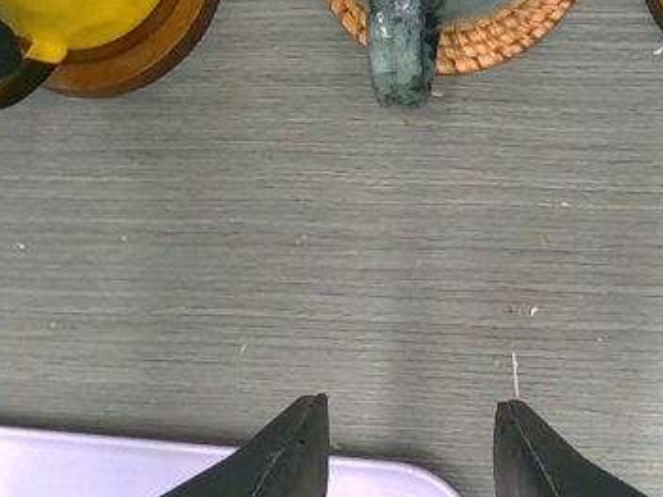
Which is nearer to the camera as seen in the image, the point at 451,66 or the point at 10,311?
the point at 451,66

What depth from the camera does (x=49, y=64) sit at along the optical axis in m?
0.289

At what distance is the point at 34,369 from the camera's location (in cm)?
31.1

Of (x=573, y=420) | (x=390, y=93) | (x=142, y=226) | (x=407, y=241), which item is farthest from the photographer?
(x=142, y=226)

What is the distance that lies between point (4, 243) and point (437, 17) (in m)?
0.197

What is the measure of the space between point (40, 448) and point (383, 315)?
0.148 m

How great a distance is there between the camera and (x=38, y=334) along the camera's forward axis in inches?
12.29

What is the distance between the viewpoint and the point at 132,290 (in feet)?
1.003

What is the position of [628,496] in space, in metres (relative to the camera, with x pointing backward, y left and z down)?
(-0.087, -0.037, 0.031)

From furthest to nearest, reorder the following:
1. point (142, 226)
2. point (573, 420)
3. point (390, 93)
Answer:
point (142, 226) → point (573, 420) → point (390, 93)

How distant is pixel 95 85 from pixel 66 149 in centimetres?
3.0

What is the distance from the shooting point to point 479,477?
0.876 feet

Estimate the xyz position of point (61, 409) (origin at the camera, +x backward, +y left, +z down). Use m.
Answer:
(-0.306, 0.108, 0.065)

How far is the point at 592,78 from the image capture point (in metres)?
0.277

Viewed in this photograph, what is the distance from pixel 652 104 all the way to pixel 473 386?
0.125m

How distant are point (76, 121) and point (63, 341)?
0.089 meters

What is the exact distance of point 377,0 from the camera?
208 mm

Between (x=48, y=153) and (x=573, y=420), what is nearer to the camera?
(x=573, y=420)

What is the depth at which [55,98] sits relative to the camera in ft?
1.058

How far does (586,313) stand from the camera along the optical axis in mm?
266

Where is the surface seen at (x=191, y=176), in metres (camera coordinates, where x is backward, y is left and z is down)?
(-0.306, 0.055, -0.028)

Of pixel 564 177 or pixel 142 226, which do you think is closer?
pixel 564 177

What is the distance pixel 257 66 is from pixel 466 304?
4.92 inches
